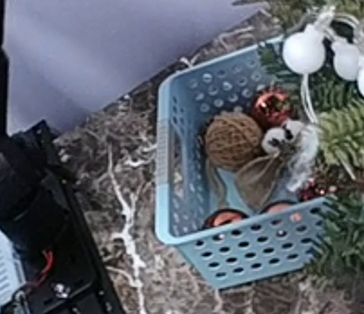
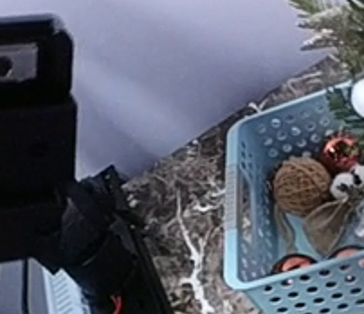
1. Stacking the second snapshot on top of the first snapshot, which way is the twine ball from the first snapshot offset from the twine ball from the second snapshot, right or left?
left
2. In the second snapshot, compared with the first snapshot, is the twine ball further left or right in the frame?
right
